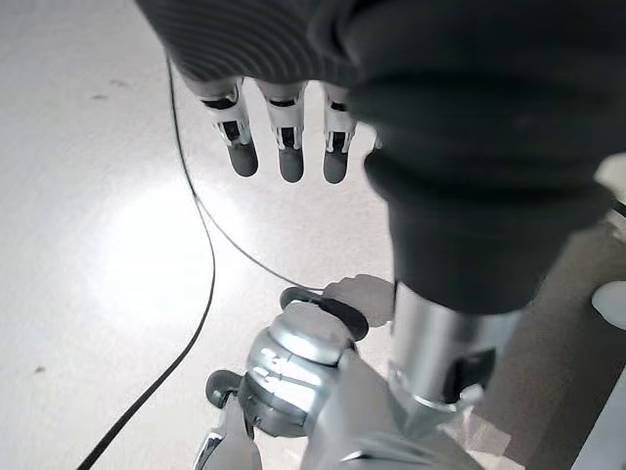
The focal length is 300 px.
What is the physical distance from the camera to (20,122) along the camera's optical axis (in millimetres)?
573

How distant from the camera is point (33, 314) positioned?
1.883 feet

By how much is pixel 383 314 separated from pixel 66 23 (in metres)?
0.855

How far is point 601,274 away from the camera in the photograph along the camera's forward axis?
683 mm

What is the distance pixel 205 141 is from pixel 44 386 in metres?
0.565

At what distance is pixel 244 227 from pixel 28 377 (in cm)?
49.7

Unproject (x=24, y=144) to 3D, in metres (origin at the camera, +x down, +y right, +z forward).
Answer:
(-0.214, -0.534, 0.573)

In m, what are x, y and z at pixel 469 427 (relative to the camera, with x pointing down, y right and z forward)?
(0.395, 0.380, 0.696)

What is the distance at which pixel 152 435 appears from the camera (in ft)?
1.941

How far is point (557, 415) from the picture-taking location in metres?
0.683

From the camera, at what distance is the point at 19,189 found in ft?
1.881

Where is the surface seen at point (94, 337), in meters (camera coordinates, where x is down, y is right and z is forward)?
(0.153, -0.406, 0.579)

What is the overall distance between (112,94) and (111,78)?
0.030 meters

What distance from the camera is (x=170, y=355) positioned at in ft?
1.938

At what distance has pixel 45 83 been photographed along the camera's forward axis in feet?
1.884

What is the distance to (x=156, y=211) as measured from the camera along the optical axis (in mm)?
585

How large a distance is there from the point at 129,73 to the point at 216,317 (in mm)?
500

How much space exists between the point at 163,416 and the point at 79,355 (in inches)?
7.79
